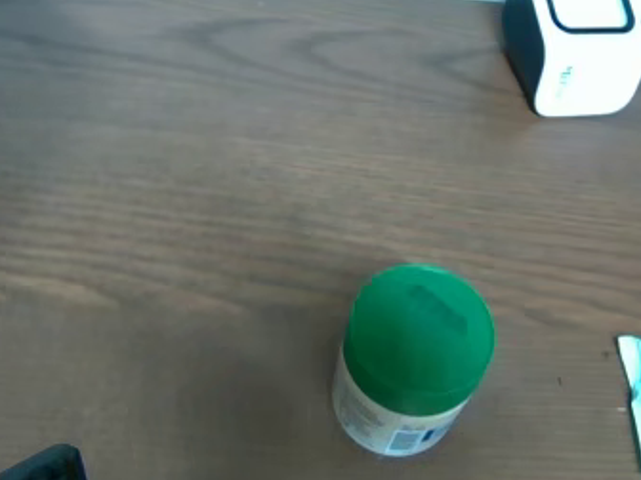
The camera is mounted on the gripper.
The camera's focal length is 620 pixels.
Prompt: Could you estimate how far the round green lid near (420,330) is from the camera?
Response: 27.0 cm.

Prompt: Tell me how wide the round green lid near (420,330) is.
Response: 6.3 cm.

